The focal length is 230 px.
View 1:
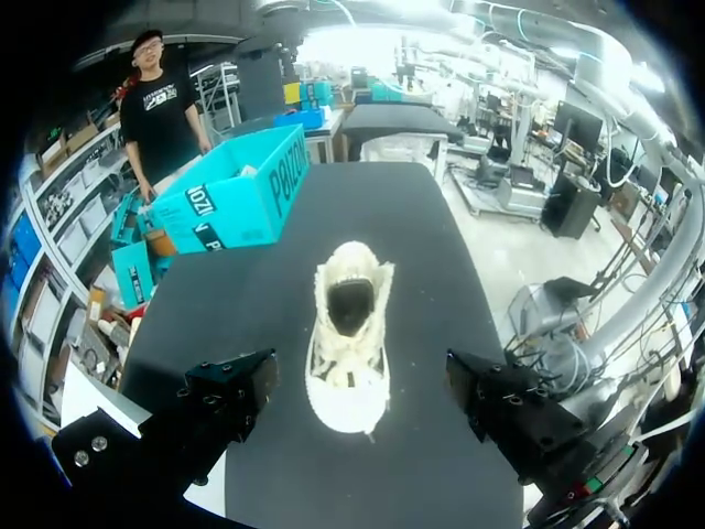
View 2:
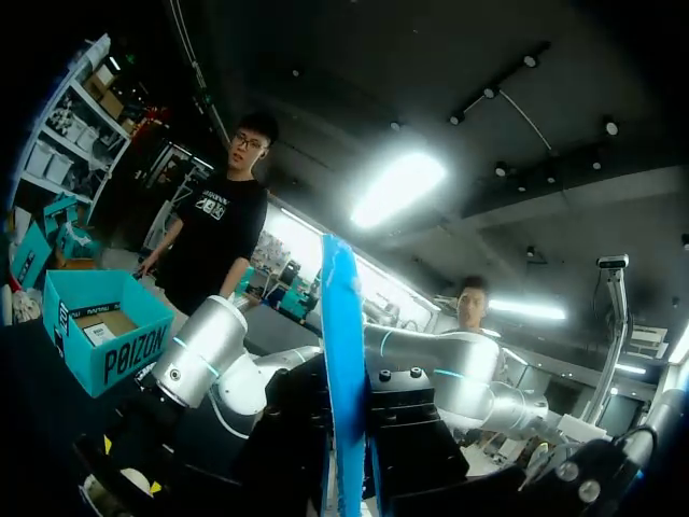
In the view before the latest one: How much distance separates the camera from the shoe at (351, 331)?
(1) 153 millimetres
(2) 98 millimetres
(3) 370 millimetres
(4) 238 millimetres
(4) 238 millimetres
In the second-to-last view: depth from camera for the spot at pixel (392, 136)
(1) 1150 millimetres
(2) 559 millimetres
(1) 1150 millimetres
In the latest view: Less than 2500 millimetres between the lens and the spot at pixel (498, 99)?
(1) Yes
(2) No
(1) Yes
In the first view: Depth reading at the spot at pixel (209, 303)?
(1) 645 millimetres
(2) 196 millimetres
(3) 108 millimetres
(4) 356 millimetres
(4) 356 millimetres
